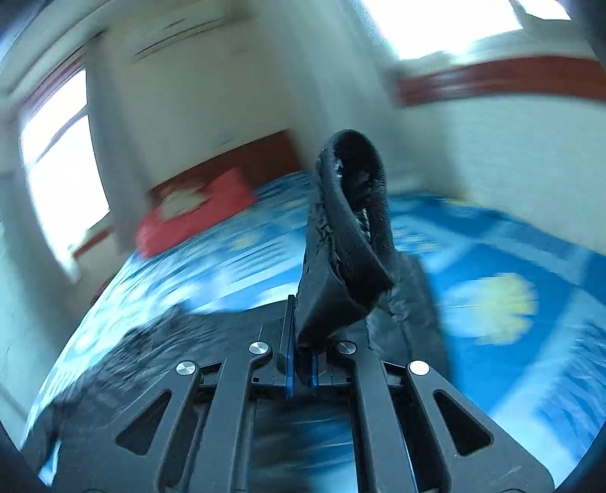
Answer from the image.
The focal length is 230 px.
I want to know how far pixel column 337, row 407 is from pixel column 278, row 438.
Options: 6.9 centimeters | 10.1 centimeters
6.9 centimeters
In this picture, how far from the camera is pixel column 170, row 215?
Options: 190.2 centimeters | 125.0 centimeters
125.0 centimeters
Estimate, in the real 3D scene, the distance from pixel column 194, row 118 to pixel column 389, row 429.
Options: 191.7 centimeters | 283.8 centimeters | 129.5 centimeters
191.7 centimeters
How much distance lies between pixel column 190, row 89 and pixel column 170, row 215, point to point?
Options: 45.8 centimeters | 68.5 centimeters | 102.5 centimeters | 153.4 centimeters
102.5 centimeters
depth of pixel column 190, row 89
Options: 78.0 centimeters | 44.8 centimeters | 135.6 centimeters | 25.8 centimeters
135.6 centimeters
